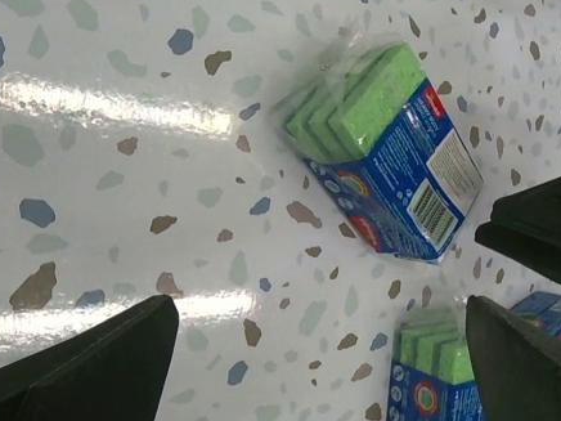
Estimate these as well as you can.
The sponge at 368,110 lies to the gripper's right.
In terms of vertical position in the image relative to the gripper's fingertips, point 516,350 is further down.
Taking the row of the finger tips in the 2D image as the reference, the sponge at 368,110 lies above it.
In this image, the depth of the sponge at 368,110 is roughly 11.0 inches.
